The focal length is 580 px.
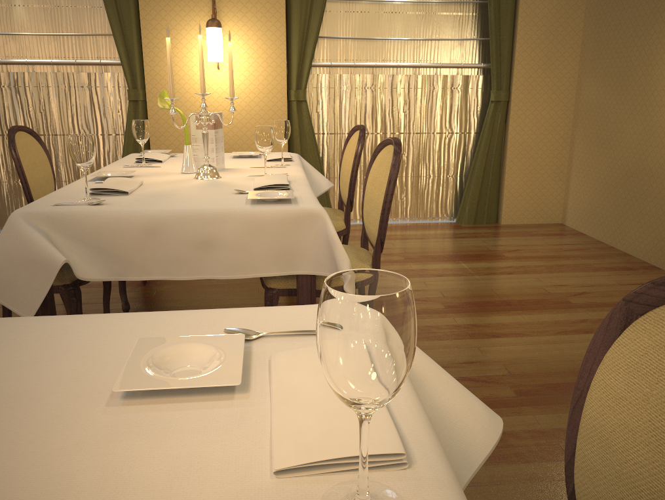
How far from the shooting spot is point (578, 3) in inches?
183

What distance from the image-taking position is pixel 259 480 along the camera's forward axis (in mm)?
593

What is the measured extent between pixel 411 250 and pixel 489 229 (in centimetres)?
101

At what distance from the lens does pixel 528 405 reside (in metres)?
2.17

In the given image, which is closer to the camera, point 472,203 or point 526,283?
point 526,283

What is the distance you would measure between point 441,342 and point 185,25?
10.3ft

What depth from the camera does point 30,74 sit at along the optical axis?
4519 mm

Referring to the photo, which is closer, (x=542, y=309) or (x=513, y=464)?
(x=513, y=464)

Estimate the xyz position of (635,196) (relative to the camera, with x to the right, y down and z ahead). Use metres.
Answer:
(2.14, -0.38, 4.09)

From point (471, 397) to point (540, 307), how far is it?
7.53 ft

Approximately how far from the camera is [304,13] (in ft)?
14.7

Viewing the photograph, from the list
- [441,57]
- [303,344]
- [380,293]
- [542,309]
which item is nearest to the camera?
[380,293]

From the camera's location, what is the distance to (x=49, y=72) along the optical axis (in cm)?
453

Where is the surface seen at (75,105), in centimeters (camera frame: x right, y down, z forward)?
(-204, -114, 461)

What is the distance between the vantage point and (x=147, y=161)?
10.2ft

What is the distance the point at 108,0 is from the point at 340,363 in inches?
181

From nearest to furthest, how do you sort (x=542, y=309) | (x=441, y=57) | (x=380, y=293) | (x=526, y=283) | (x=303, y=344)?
(x=380, y=293)
(x=303, y=344)
(x=542, y=309)
(x=526, y=283)
(x=441, y=57)

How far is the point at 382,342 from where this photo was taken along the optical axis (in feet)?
1.52

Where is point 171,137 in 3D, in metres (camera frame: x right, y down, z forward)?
(-1.27, -0.89, 4.58)

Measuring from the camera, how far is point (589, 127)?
4.66m

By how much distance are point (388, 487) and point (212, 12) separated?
4.13m

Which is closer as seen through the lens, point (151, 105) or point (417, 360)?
point (417, 360)

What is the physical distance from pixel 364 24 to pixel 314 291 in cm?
334
